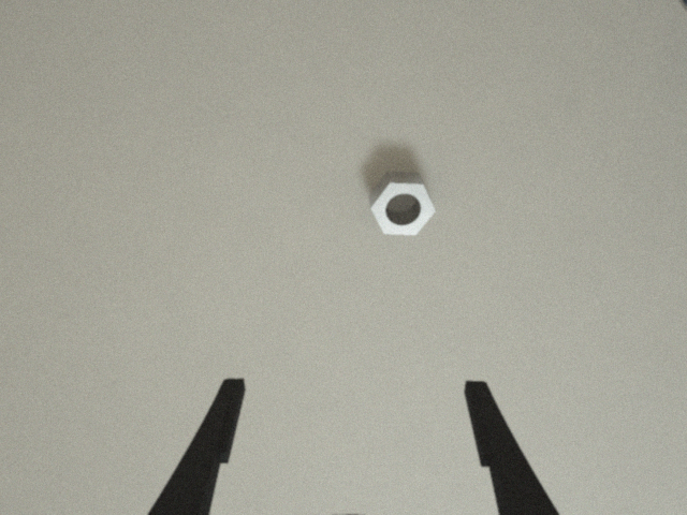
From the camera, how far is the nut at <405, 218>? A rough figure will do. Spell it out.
Thirty-two centimetres.
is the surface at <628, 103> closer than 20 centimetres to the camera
No.
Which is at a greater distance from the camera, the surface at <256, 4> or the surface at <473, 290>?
The surface at <473, 290>.
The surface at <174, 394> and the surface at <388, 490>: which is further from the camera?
The surface at <388, 490>.
